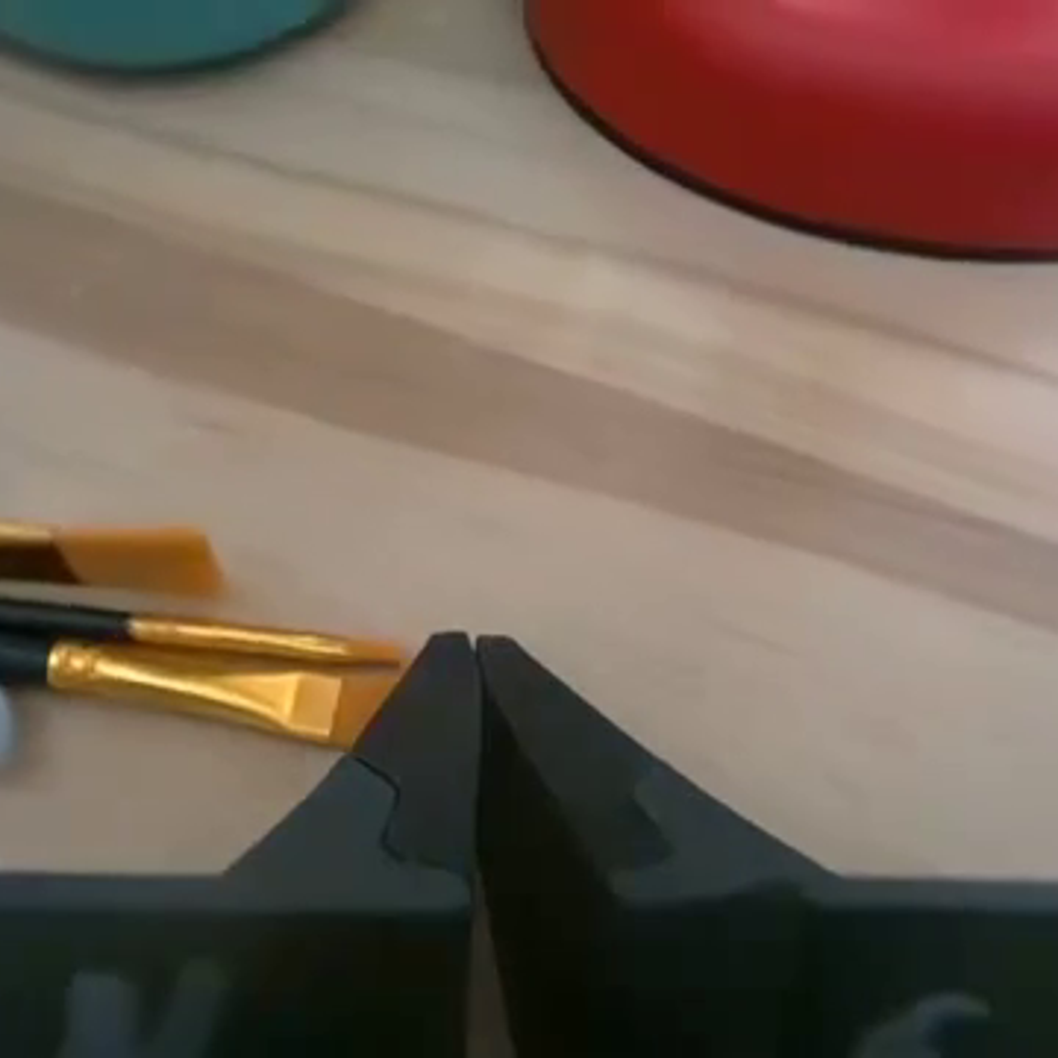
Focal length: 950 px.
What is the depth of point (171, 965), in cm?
3.4
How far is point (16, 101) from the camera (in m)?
0.180
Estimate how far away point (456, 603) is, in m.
0.114
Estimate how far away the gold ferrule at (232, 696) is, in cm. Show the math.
True size ≈ 3.3 cm
Edge pixels: (49, 672), (334, 710)
Size in the image = √((334 - 49)² + (710 - 672)²) = 288 px
Distance = focal length · true size / size in the image = 950 · 3.3 / 288 = 10.9 cm
